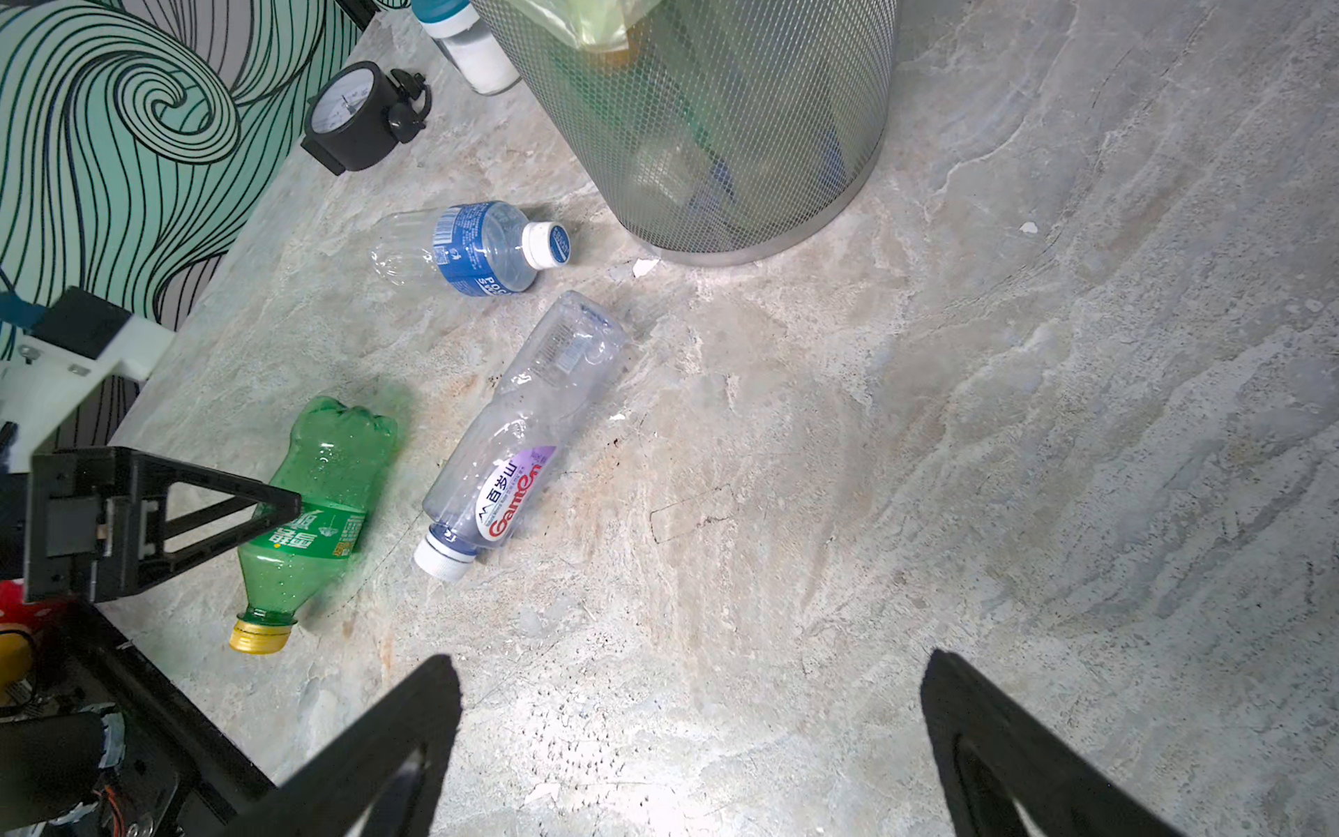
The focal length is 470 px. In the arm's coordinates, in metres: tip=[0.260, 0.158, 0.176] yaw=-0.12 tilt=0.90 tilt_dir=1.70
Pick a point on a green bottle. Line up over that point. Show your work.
Green bottle: at (341, 440)
Going straight down, the gripper lands at: (778, 642)
Offset right in the picture ≈ -0.296 m
Offset up in the picture ≈ 0.123 m
Picture right, in the arm's axes = (cos(yaw), sin(yaw)) = (cos(-0.12), sin(-0.12)) = (0.993, -0.120)
Picture up, in the arm's axes = (-sin(yaw), cos(yaw)) = (0.120, 0.993)
Move = offset right * picture right + offset up * picture up = -0.296 * (0.993, -0.120) + 0.123 * (0.120, 0.993) = (-0.279, 0.158) m
Goal = tip + move = (0.260, 0.158) + (-0.279, 0.158) = (-0.019, 0.316) m
Length of the move = sqrt((-0.279)^2 + 0.158^2) = 0.321 m
Lined up already (within 0.02 m)? 0.321 >= 0.02, so no
